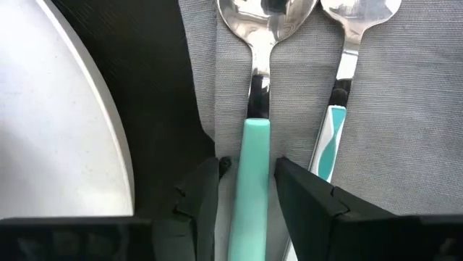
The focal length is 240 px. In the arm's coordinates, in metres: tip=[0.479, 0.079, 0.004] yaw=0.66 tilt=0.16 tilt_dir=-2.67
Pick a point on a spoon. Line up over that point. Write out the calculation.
Spoon: pixel (255, 156)
Going straight down, the gripper lands at: (252, 169)
Gap right in the picture ≈ 0.002 m
Gap up in the picture ≈ 0.010 m
Picture right, in the arm's axes = (cos(yaw), sin(yaw)) = (cos(0.66), sin(0.66)) = (0.790, 0.613)
Picture up, in the arm's axes = (-sin(yaw), cos(yaw)) = (-0.613, 0.790)
Move = gap right × picture right + gap up × picture up = 0.002 × (0.790, 0.613) + 0.010 × (-0.613, 0.790) = (-0.005, 0.009) m
Target = tip + move = (0.479, 0.079) + (-0.005, 0.009) = (0.474, 0.088) m
Length of the move = √((-0.005)² + 0.009²) = 0.010 m
Already lined up (within 0.02 m)? 0.010 < 0.02, so yes
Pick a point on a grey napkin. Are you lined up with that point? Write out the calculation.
Grey napkin: pixel (405, 109)
Going straight down, the gripper lands at: (252, 169)
Gap right in the picture ≈ 0.062 m
Gap up in the picture ≈ 0.031 m
Picture right, in the arm's axes = (cos(yaw), sin(yaw)) = (cos(0.66), sin(0.66)) = (0.790, 0.613)
Picture up, in the arm's axes = (-sin(yaw), cos(yaw)) = (-0.613, 0.790)
Move = gap right × picture right + gap up × picture up = 0.062 × (0.790, 0.613) + 0.031 × (-0.613, 0.790) = (0.030, 0.062) m
Target = tip + move = (0.479, 0.079) + (0.030, 0.062) = (0.509, 0.141) m
Length of the move = √(0.030² + 0.062²) = 0.069 m
Lined up (within 0.02 m)? 0.069 ≥ 0.02, so no
